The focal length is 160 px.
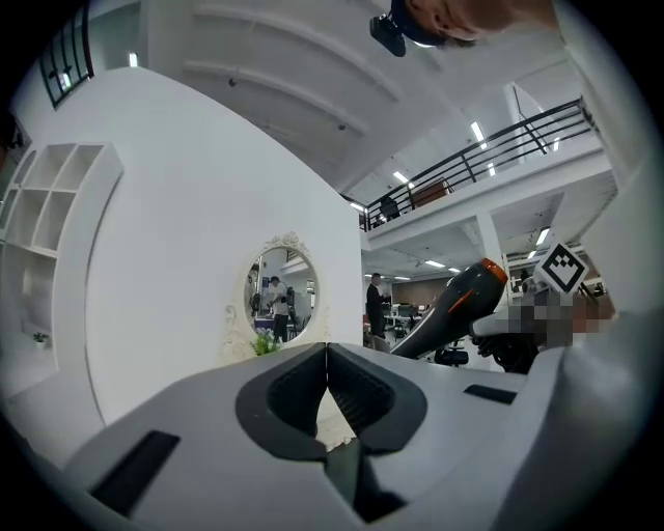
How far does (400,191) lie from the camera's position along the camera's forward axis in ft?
15.930

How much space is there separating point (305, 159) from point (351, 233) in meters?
4.767

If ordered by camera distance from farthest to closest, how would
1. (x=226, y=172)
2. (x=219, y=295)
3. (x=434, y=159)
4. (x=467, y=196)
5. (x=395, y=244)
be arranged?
(x=434, y=159)
(x=395, y=244)
(x=467, y=196)
(x=226, y=172)
(x=219, y=295)

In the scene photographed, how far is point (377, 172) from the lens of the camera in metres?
4.815

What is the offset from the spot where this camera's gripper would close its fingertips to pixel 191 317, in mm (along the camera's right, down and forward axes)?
(-663, 197, 471)

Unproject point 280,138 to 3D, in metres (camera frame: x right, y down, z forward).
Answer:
(-1.481, -3.906, 3.896)

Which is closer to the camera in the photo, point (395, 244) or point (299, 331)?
point (299, 331)

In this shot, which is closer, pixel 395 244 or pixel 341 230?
pixel 341 230

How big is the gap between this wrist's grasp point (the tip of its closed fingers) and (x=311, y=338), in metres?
0.910

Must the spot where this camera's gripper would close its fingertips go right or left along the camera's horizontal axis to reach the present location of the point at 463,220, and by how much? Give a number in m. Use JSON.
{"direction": "right", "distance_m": 2.127}

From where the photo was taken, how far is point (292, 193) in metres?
1.056

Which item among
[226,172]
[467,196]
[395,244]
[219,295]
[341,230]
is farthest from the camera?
[395,244]

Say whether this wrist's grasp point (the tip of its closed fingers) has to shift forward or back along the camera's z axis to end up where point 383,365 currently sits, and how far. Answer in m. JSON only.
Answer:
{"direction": "back", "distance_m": 0.040}

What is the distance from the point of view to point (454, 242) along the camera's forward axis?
321.2cm

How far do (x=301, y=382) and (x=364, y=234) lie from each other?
3.805m

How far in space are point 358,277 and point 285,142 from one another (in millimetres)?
5063

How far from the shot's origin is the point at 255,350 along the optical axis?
704 mm

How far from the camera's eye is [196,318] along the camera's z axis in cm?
59.3

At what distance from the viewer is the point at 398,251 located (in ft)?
13.432

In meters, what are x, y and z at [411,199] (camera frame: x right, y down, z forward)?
(1.714, -1.374, 2.890)

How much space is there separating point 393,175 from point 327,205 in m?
5.047

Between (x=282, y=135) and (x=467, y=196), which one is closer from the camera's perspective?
(x=467, y=196)

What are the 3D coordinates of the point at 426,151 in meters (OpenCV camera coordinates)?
(3.022, -3.516, 3.722)

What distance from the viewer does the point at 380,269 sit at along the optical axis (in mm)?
5486

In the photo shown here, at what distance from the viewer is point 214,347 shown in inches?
24.10

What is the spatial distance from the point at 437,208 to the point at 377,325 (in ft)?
8.075

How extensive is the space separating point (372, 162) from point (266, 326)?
5.400m
